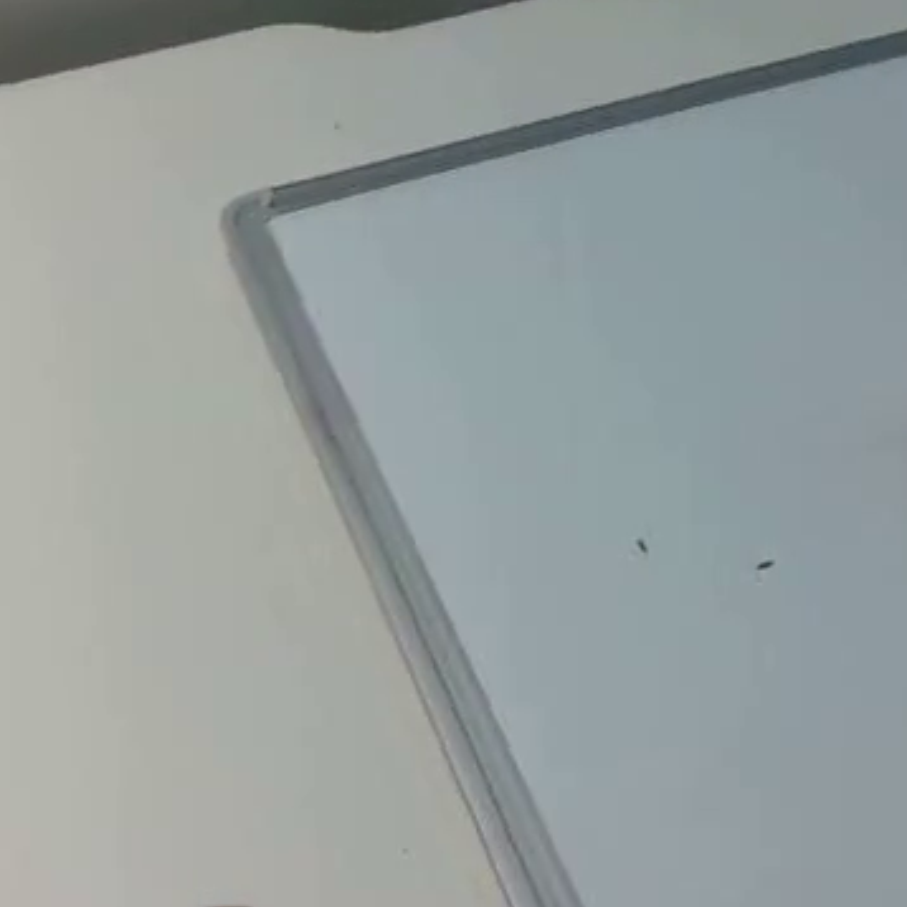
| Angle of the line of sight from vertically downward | 46° |
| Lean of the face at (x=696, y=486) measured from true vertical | 89° |
